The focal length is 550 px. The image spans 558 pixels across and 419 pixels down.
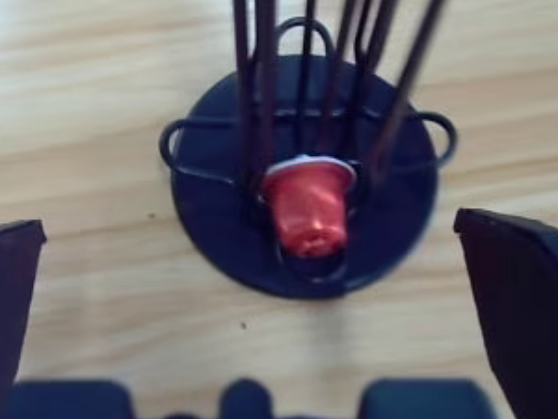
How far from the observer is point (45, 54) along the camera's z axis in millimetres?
257

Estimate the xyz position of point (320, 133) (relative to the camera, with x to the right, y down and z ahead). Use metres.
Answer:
(0.016, -0.030, 0.223)

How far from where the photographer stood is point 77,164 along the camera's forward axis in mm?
236

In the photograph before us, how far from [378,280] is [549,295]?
130 millimetres

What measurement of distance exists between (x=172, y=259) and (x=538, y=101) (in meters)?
0.175

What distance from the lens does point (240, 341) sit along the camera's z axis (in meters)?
0.209

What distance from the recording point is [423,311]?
0.711ft

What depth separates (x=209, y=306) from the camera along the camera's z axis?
21.4cm

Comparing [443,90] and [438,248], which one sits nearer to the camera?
[438,248]

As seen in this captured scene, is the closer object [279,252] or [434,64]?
[279,252]

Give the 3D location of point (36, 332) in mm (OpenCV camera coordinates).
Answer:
(-94, 48, 207)

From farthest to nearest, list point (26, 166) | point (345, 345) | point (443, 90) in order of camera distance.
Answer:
point (443, 90)
point (26, 166)
point (345, 345)

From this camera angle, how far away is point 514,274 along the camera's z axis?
98 millimetres

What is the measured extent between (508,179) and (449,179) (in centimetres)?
2.5

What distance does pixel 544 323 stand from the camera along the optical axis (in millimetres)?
88

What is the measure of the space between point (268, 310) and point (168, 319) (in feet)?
0.130

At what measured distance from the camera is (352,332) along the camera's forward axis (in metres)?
0.212
